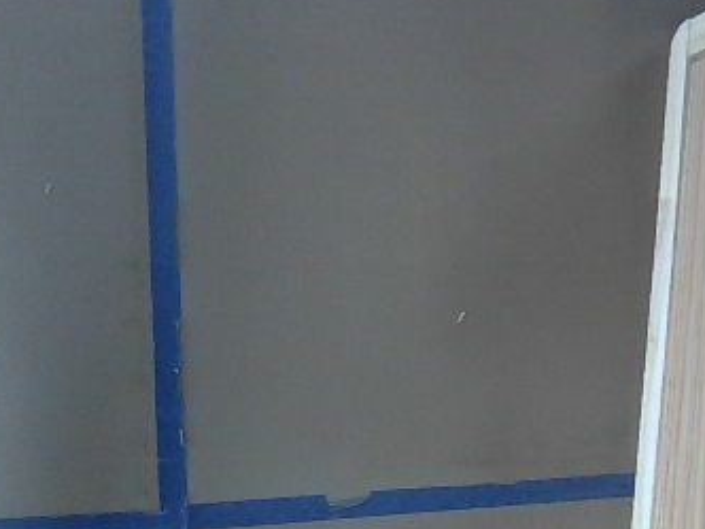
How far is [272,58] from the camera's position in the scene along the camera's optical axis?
1.184 ft

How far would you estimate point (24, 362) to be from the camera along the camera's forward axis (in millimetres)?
353

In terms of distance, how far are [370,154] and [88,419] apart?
0.135 metres

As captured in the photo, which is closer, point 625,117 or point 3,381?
point 3,381

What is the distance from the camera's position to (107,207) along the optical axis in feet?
1.165

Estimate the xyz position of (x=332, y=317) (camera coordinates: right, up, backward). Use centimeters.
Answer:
(-0.7, -1.9, -36.5)

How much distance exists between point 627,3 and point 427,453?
7.36 inches

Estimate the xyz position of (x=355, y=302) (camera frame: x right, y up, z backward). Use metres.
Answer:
(0.001, -0.014, -0.366)

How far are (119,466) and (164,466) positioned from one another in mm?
15

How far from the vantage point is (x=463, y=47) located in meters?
0.369

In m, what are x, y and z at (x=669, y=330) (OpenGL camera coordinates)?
(0.119, -0.024, -0.361)

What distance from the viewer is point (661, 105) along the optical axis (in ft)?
1.244

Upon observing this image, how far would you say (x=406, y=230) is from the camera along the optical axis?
368 mm

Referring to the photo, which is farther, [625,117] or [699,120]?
[625,117]

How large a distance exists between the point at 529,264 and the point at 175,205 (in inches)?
5.10

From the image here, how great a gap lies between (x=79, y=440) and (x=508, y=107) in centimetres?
19.3

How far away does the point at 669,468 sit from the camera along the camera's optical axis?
352mm

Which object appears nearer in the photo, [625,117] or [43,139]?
[43,139]

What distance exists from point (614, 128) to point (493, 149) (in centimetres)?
4.9

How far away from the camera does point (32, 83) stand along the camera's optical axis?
35.1 cm

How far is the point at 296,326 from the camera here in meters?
0.364
